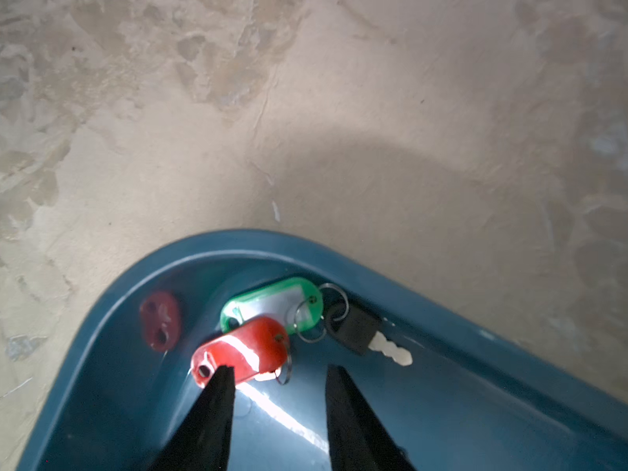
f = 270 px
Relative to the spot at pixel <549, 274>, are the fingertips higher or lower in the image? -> lower
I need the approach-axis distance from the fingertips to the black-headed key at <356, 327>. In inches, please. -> about 0.9 inches
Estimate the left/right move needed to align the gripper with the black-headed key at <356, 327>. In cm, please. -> right by 3.3 centimetres
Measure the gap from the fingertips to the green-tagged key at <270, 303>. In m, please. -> about 0.032 metres
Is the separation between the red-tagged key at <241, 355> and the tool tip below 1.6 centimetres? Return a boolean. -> false
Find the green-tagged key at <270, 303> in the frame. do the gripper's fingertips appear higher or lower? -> lower
